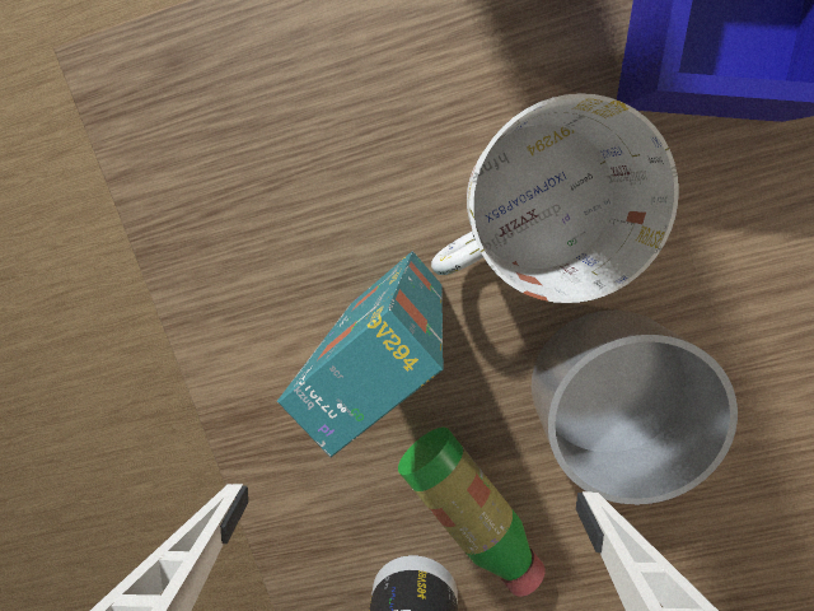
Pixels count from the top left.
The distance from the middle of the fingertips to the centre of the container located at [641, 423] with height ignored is 5.2 in.
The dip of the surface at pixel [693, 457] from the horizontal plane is 90°.
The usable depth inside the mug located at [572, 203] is 3.2 in.
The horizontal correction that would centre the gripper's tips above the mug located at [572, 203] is 4.1 in.
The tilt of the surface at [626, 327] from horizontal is 89°.
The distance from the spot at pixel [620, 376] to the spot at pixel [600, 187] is 4.9 in.
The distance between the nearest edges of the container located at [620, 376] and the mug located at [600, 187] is 1.3 in.
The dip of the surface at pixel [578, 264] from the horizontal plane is 87°.
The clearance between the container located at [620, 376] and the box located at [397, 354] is 3.2 in.
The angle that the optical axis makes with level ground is 76°.
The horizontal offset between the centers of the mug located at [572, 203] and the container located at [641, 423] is 5.3 in.
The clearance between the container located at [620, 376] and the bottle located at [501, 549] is 2.0 in.
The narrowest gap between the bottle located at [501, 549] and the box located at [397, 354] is 3.0 in.
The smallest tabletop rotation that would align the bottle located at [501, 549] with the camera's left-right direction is 53°.
